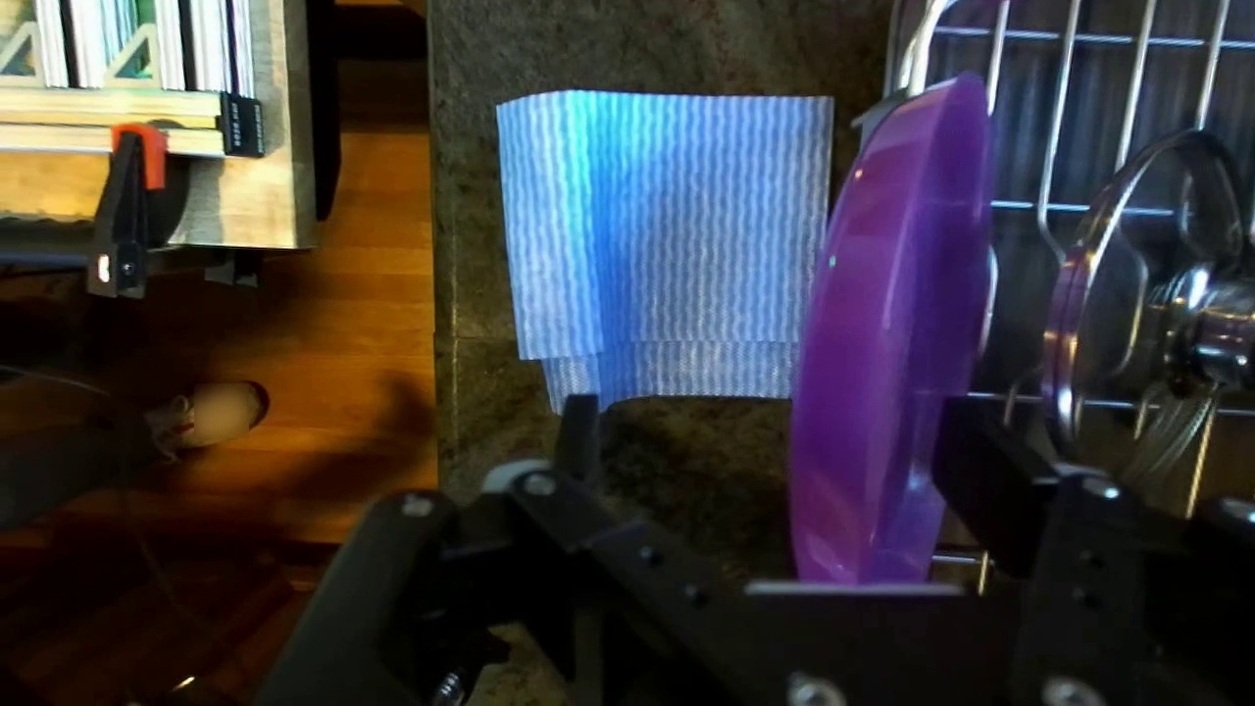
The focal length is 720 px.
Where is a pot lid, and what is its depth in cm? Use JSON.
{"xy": [1078, 285], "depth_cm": 25.7}
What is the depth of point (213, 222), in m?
0.50
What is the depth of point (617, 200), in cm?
36.9
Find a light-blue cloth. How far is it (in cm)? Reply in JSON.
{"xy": [685, 236], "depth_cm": 38.5}
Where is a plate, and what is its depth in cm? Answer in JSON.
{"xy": [872, 344], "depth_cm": 16.6}
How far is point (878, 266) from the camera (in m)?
0.17
